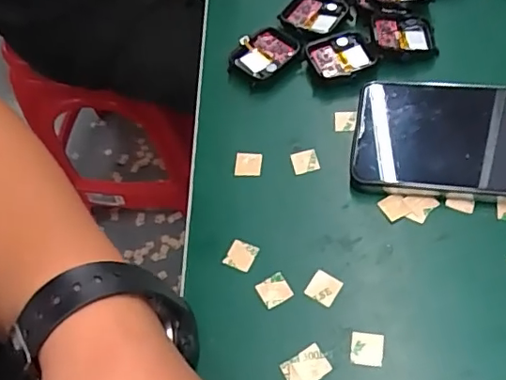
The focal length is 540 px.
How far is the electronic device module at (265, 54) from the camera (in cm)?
37.3
